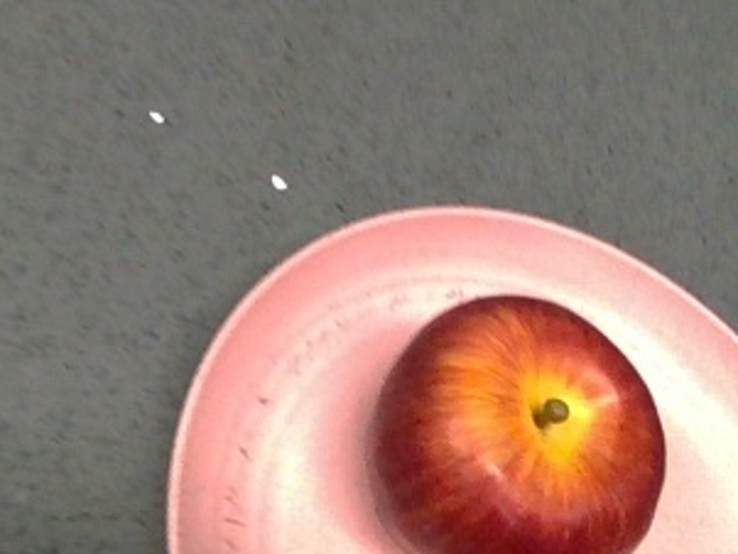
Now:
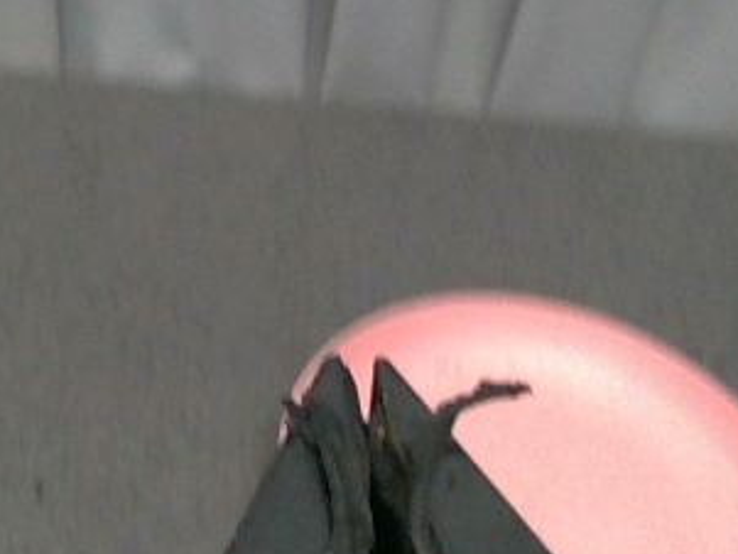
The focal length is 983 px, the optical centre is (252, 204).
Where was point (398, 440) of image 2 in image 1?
on the gripper
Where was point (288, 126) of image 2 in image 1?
out of view
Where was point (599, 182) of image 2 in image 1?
[736, 62]
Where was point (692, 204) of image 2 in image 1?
out of view
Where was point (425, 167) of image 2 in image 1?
out of view
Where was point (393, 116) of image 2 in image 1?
out of view
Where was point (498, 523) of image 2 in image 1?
on the gripper
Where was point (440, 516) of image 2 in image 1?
on the gripper
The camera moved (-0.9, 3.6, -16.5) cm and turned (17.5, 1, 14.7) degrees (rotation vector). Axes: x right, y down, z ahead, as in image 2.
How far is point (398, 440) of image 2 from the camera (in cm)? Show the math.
Same point in image 1: it moves with the camera, so can't triangulate
Depth ≈ 8.4 cm
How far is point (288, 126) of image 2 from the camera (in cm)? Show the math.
Same point in image 1: out of view, so can't triangulate
Depth ≈ 70.8 cm
